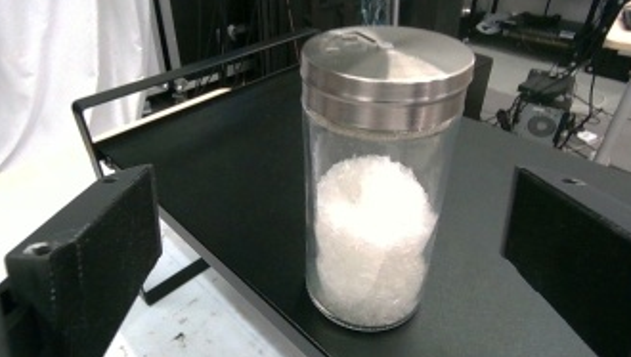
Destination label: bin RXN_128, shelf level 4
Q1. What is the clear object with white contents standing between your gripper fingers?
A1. It is a shaker jar partly filled with white granules.

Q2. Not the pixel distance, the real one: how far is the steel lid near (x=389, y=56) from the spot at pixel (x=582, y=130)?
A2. about 86.2 inches

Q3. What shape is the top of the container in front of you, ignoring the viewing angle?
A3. Round, like a disc

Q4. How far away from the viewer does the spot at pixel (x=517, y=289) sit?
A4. about 7.0 inches

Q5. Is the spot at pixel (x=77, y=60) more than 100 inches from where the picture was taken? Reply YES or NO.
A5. NO

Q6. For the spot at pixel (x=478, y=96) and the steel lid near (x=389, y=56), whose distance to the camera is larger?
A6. the spot at pixel (x=478, y=96)

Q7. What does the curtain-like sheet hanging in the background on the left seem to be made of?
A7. White fabric

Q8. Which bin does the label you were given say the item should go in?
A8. The label says it should go in bin RXN_128.

